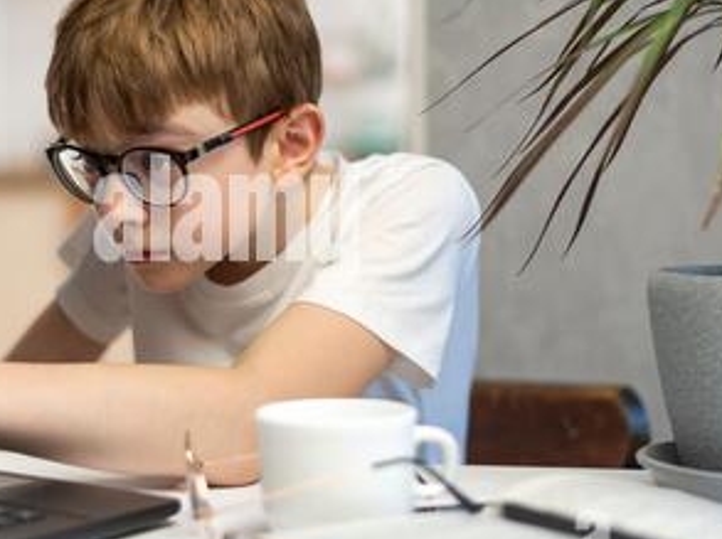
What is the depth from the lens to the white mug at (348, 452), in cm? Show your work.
Opposite edges: (260, 468), (459, 450)
Physical span parallel to the image plane ≈ 11.1 cm
Span in the image = √((459 - 260)² + (468 - 450)²) = 200 px
Focal length ≈ 2630 px
Depth = focal length · physical span / span in the image = 2630 · 11.1 / 200 = 146.0 cm
